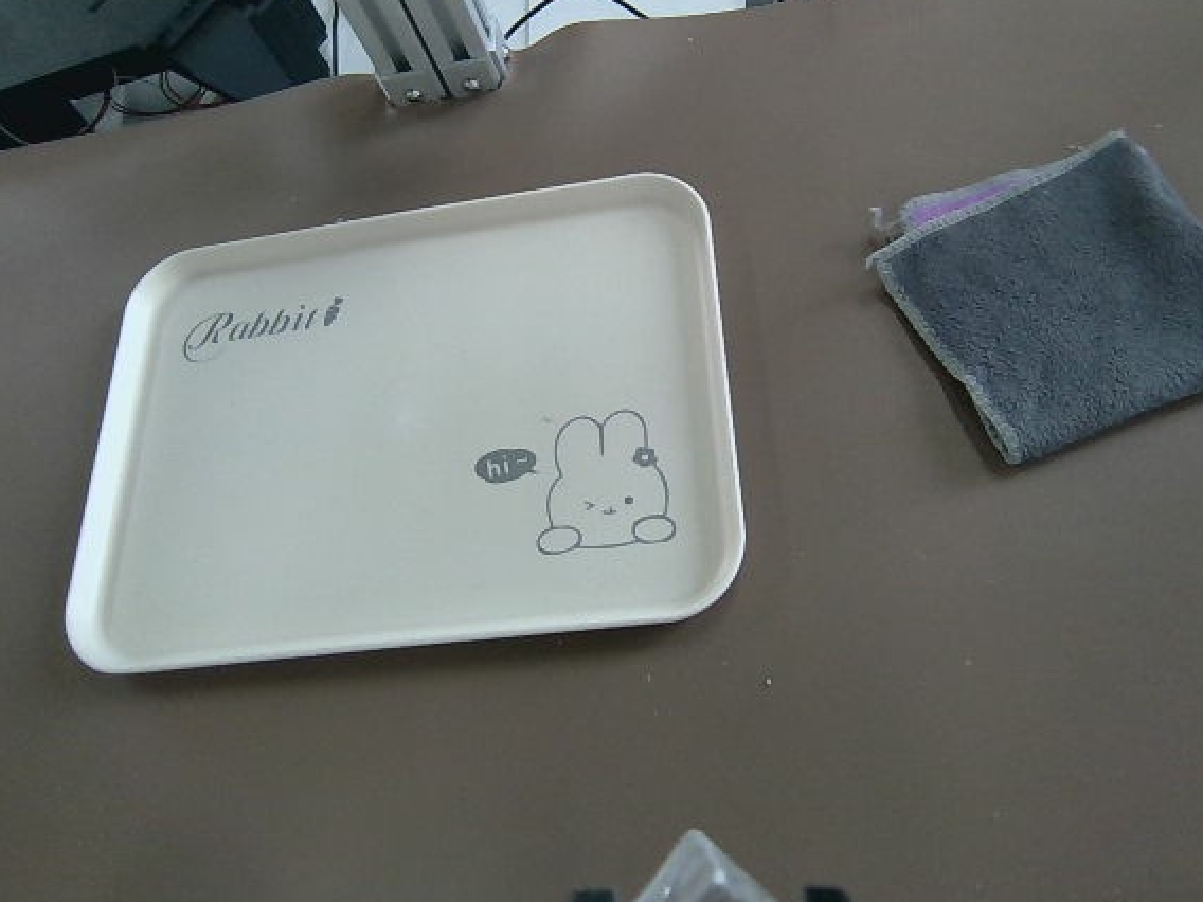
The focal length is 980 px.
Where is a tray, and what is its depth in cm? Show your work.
Position in the image: (424, 426)
Edges: (98, 450), (727, 391)
Span in the image = √((727 − 98)² + (450 − 391)²) = 632 px
Real span ≈ 30.7 cm
Distance = focal length × real span ÷ span in the image = 980 × 30.7 ÷ 632 = 47.6 cm
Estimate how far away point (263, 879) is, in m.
0.387
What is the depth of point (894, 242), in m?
0.429
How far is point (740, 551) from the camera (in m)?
0.390
